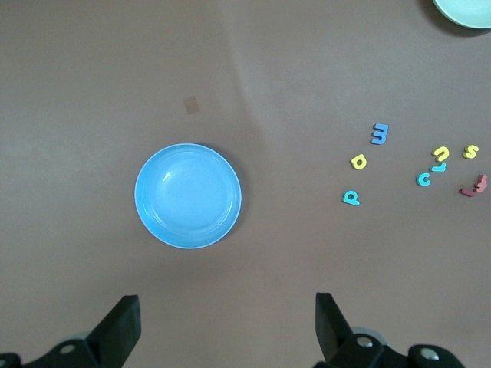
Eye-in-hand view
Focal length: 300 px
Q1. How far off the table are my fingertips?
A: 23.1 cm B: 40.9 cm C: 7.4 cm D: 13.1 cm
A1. B

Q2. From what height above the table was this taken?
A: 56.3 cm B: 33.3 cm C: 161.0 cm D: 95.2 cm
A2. A

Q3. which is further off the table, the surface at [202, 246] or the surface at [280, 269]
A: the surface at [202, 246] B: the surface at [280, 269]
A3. A

